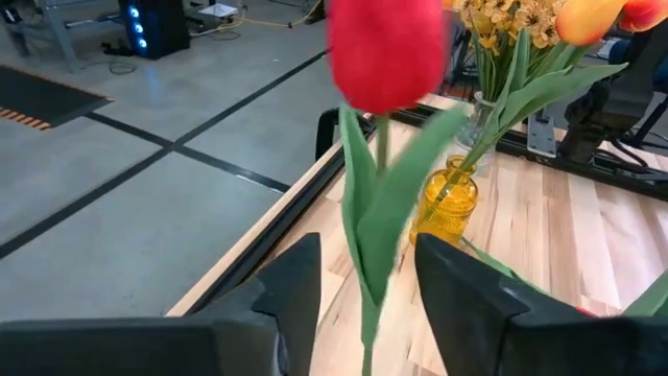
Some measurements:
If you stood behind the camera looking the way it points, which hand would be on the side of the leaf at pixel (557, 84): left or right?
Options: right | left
right
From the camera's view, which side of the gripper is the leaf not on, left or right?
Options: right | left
left
